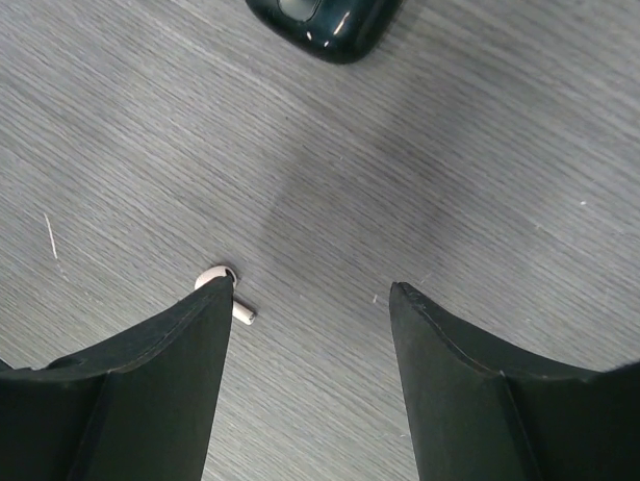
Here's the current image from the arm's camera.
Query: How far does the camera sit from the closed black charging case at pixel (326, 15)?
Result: ~0.128 m
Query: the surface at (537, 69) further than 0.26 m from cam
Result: nope
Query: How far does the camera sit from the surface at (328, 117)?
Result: ~0.157 m
